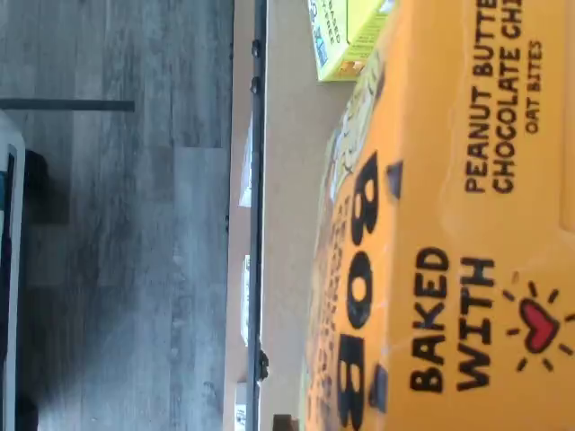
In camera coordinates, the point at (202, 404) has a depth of 918mm.
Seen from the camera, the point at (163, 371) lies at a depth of 917mm.
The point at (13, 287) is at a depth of 665mm.
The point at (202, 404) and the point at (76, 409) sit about 203mm from each other.
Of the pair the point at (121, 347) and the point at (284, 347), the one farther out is the point at (121, 347).
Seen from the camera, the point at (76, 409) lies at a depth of 893mm.
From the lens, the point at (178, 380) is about 918mm away.
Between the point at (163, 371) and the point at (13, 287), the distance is 327mm.
